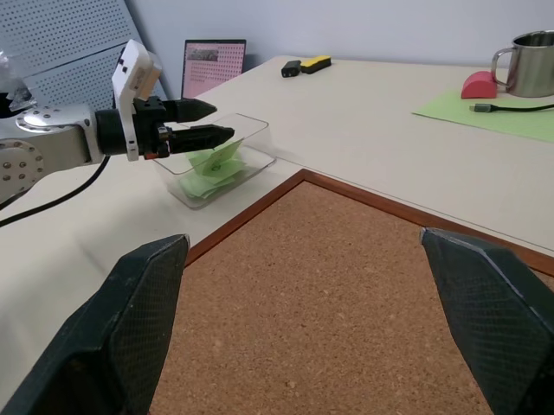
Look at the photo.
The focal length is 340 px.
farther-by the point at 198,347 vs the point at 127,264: 7.2 inches
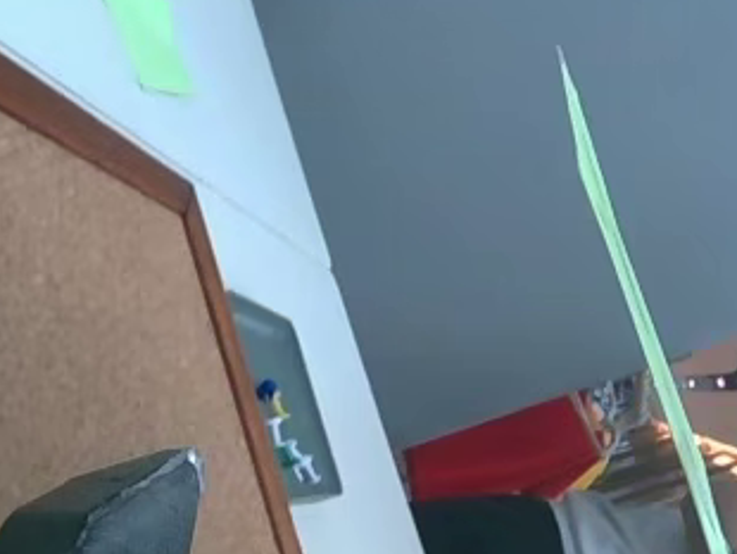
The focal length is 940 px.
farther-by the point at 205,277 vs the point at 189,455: 11.1 inches
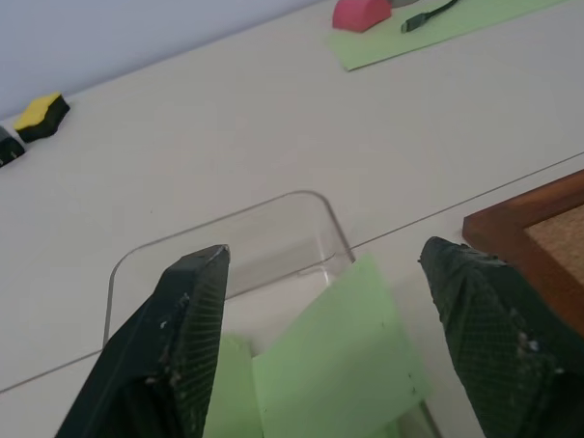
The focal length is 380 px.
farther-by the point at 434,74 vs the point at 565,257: 6.5 inches
